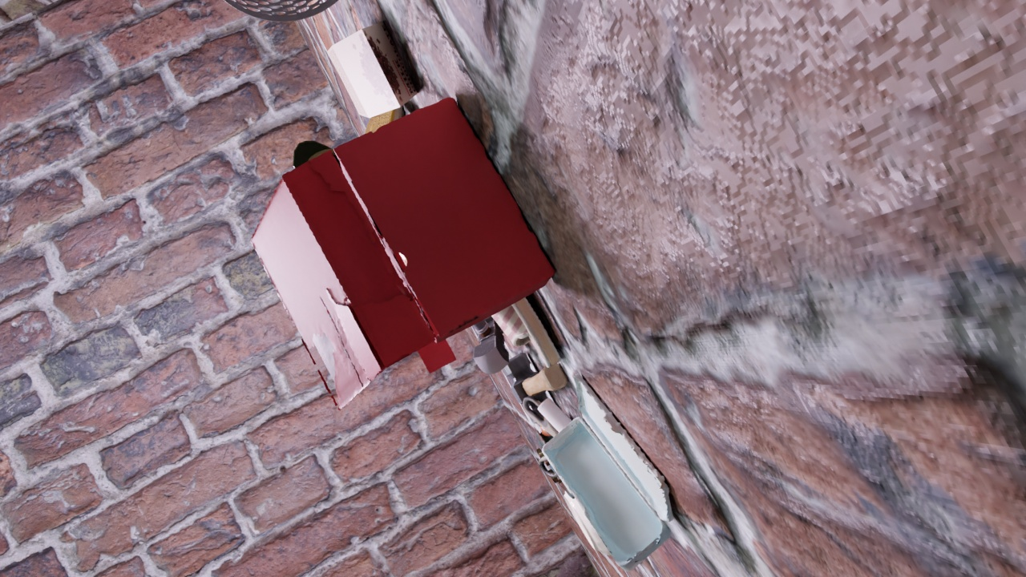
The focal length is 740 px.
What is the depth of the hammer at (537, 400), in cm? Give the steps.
Edge pixels: (522, 352), (559, 431)
True size parallel to the image plane ~ 13.3 cm
Apparent size = sqrt((559 - 522)**2 + (431 - 352)**2) = 87 px
Distance = focal length * true size / apparent size = 740 * 13.3 / 87 = 113.1 cm
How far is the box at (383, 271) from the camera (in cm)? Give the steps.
Edge pixels: (286, 310), (510, 191)
True size parallel to the image plane ~ 24.9 cm
Apparent size = sqrt((510 - 286)**2 + (310 - 191)**2) = 254 px
Distance = focal length * true size / apparent size = 740 * 24.9 / 254 = 72.5 cm
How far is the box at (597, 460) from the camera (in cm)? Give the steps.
Edge pixels: (575, 375), (627, 569)
True size parallel to the image plane ~ 22.2 cm
Apparent size = sqrt((627 - 575)**2 + (569 - 375)**2) = 201 px
Distance = focal length * true size / apparent size = 740 * 22.2 / 201 = 81.7 cm
